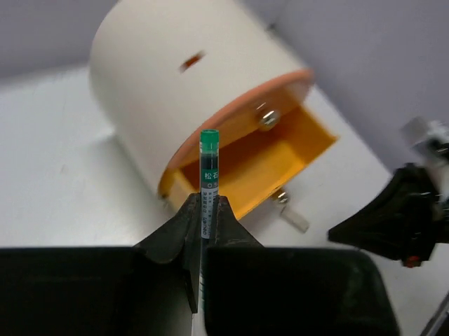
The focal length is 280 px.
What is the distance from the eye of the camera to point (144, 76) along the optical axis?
26.7cm

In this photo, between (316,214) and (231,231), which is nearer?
(231,231)

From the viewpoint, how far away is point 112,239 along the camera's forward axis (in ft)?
1.28

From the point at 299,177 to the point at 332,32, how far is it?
38.1cm

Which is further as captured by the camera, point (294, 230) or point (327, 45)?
point (327, 45)

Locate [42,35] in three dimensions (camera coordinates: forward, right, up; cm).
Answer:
(43.6, -28.3, 21.7)

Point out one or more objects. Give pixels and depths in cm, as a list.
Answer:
- thin green-capped pen [208, 176]: 13.3 cm
- open yellow drawer [262, 162]: 40.5 cm

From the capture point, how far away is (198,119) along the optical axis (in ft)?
0.80

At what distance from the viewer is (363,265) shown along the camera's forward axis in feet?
0.11

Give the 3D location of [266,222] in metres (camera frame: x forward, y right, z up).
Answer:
(0.473, 0.081, -0.090)

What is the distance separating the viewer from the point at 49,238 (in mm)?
367

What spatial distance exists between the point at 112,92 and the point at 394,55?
57.4 cm

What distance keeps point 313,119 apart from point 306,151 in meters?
0.05

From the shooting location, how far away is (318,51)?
698 millimetres

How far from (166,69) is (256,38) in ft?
0.33

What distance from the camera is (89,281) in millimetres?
31

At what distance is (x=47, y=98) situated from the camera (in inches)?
17.95

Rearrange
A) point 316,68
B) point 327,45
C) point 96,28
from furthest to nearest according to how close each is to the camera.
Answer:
point 316,68 → point 327,45 → point 96,28
